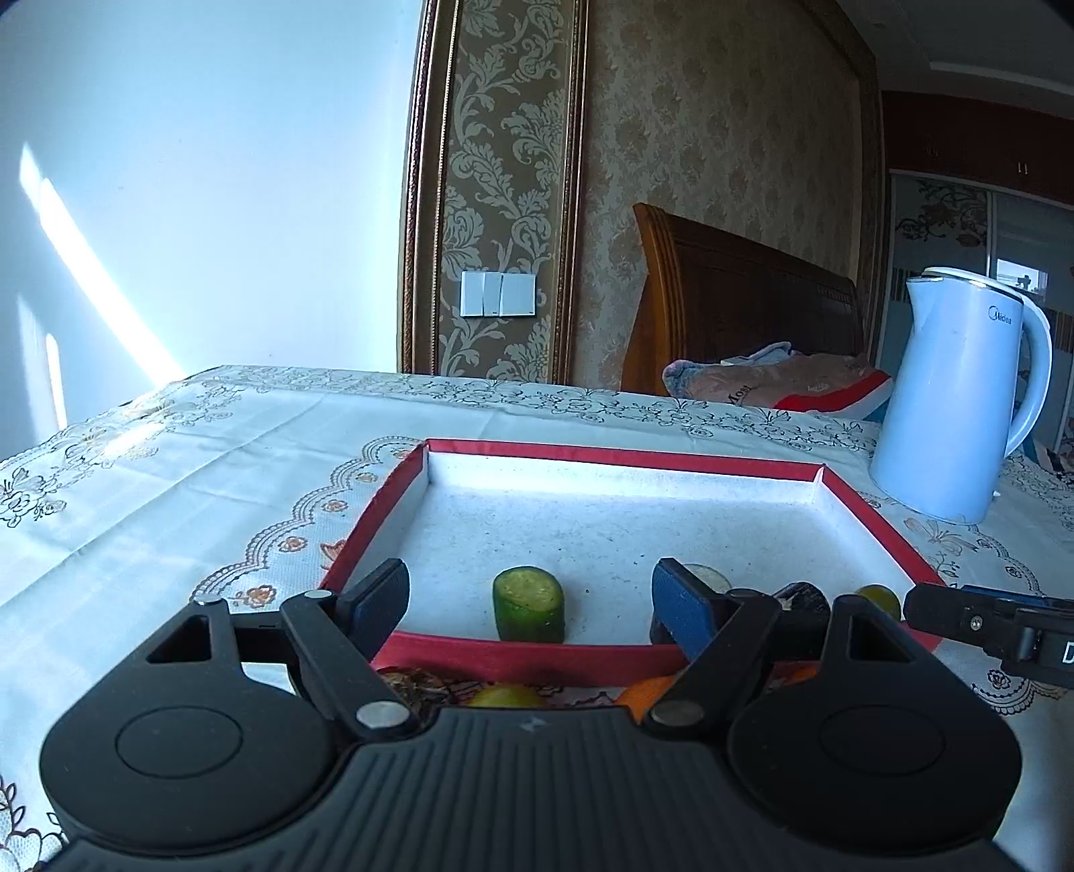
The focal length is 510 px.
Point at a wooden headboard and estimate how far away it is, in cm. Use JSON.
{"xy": [721, 295], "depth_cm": 134.8}
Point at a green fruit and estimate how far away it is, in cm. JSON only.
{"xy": [527, 594], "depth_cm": 21.1}
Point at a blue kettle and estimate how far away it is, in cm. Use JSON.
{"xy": [948, 431], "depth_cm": 34.3}
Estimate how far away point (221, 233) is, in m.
0.698
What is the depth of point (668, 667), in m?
0.183
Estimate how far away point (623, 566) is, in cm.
28.4
